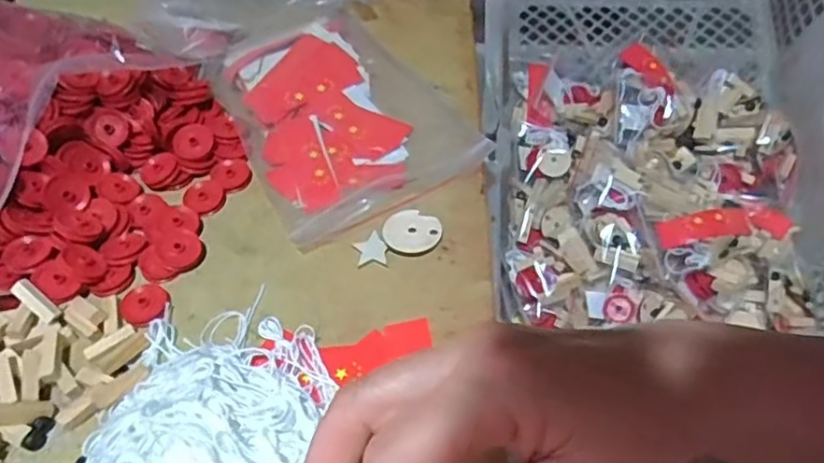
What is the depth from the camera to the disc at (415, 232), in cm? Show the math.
Edges: (381, 232), (442, 232)
Actual size across the view ≈ 4.1 cm
Size in pixels = 442 - 381 = 61 px
Focal length ≈ 650 px
Distance from the camera = focal length × actual size / size in pixels = 650 × 4.1 / 61 = 43.7 cm
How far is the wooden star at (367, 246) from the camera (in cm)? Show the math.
Edges: (374, 229), (374, 262)
Actual size across the view ≈ 2.1 cm
Size in pixels = 262 - 229 = 33 px
Distance from the camera = focal length × actual size / size in pixels = 650 × 2.1 / 33 = 41.4 cm
